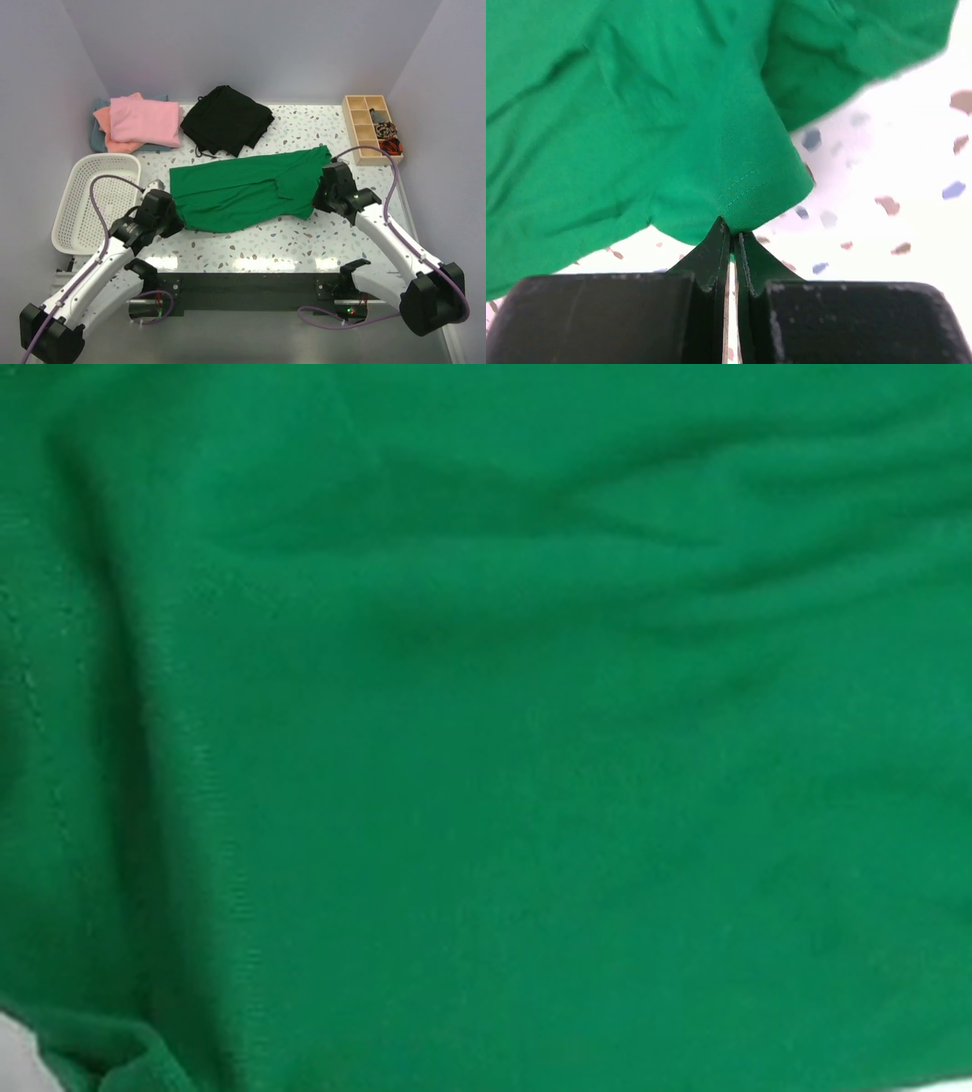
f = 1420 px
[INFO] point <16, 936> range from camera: 18.8 cm
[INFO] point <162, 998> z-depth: 19.5 cm
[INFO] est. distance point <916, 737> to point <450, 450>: 11.5 cm
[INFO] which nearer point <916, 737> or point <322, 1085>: point <322, 1085>
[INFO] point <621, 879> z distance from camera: 25.6 cm
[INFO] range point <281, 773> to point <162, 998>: 3.9 cm
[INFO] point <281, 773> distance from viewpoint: 21.2 cm
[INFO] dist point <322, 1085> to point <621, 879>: 6.6 cm
